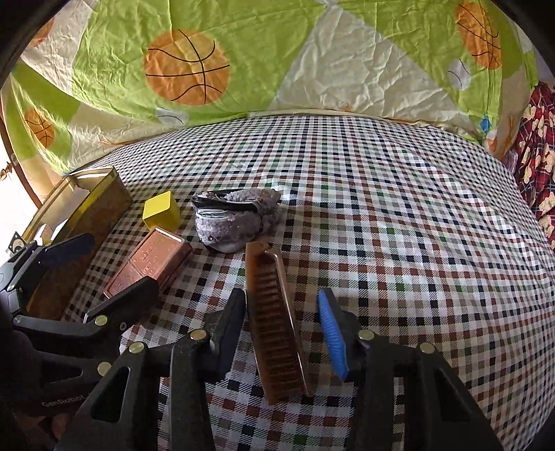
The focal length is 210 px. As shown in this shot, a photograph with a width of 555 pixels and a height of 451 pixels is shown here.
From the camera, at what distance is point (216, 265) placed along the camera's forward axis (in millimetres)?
149

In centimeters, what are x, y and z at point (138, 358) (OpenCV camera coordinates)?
(-5.2, 4.4, 5.6)

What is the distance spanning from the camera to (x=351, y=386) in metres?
0.09

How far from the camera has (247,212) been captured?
5.49 inches

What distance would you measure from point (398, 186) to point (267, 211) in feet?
0.46

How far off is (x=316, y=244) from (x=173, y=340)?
12.0 cm

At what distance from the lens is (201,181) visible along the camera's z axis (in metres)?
0.22

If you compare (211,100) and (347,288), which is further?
(211,100)

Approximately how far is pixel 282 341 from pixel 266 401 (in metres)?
0.04

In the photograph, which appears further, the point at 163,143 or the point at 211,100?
the point at 163,143

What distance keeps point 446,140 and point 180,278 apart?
415 mm

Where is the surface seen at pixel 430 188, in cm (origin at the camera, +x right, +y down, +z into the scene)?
(16.7, -5.6, 18.8)

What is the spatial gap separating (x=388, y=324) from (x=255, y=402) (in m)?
0.09

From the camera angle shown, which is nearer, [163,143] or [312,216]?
[312,216]

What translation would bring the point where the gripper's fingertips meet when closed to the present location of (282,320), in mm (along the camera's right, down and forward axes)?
(0, 6, -23)

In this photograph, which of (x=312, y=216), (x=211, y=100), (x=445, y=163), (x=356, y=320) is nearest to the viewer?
(x=356, y=320)

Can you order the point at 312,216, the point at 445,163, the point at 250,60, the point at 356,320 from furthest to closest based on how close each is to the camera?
the point at 250,60
the point at 445,163
the point at 312,216
the point at 356,320

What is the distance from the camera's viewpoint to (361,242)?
0.15 metres

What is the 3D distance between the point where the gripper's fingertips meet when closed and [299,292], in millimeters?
11

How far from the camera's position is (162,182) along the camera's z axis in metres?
0.23

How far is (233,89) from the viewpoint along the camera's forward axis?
278 mm

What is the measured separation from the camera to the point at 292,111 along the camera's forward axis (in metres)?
0.32

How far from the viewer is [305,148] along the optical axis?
24.9 centimetres

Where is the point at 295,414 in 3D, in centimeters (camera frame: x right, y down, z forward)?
(0.8, 9.1, 8.3)

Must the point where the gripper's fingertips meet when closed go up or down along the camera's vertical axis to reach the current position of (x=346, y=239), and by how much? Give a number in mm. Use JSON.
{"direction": "up", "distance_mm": 36}

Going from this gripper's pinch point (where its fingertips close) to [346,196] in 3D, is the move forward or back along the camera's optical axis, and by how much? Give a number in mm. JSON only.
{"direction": "forward", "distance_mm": 54}

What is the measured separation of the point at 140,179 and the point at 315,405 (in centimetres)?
32.2
